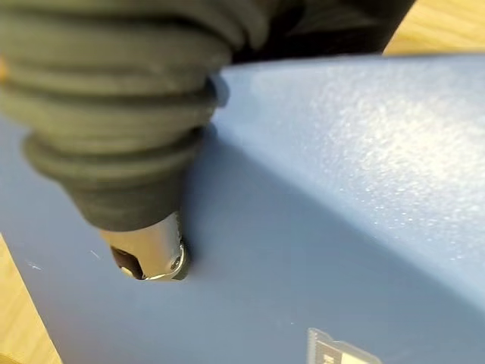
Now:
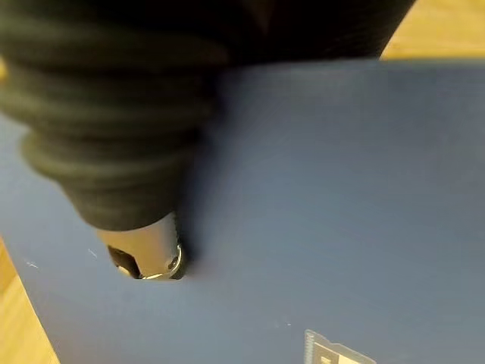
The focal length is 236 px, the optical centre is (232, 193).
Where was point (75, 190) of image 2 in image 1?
on the gripper
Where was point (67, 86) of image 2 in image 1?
on the gripper
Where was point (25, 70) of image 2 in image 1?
on the gripper
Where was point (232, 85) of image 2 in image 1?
moved
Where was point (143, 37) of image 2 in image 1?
on the gripper
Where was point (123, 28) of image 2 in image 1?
on the gripper
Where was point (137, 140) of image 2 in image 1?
on the gripper
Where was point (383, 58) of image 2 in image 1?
on the gripper
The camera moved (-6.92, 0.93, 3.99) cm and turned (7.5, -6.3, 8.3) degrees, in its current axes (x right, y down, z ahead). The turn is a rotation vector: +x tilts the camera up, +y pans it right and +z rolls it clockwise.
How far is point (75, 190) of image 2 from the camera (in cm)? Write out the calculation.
Match in image 1: it moves with the camera, so can't triangulate
Depth by eye ≈ 7.2 cm
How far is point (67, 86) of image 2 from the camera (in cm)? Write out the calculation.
Match in image 1: it moves with the camera, so can't triangulate
Depth by eye ≈ 5.1 cm
